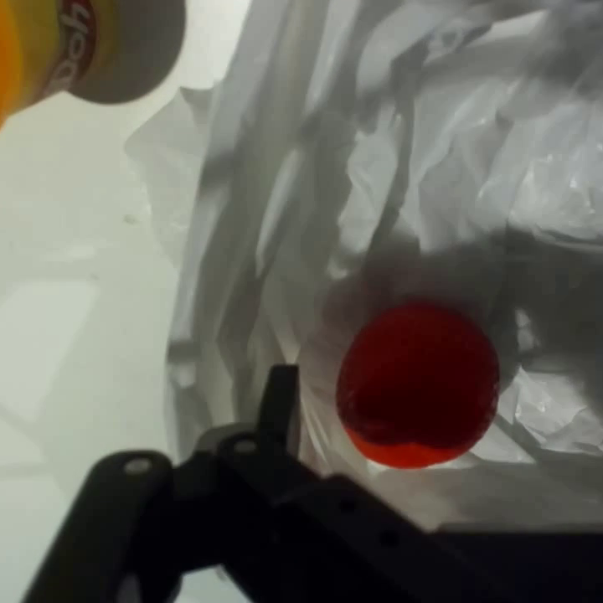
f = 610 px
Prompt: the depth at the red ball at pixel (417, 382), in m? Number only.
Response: 0.149

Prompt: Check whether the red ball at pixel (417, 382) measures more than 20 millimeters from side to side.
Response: Yes.

